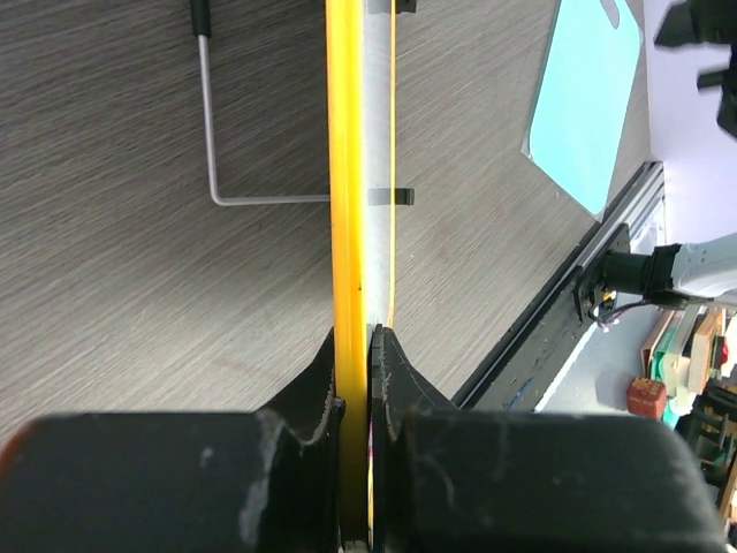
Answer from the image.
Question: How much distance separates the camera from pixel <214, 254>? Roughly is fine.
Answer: around 29cm

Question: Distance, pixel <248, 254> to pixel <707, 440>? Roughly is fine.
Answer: around 366cm

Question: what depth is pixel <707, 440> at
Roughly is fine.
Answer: around 293cm

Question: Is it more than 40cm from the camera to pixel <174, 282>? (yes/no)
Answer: no

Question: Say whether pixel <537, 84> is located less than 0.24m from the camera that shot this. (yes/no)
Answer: no

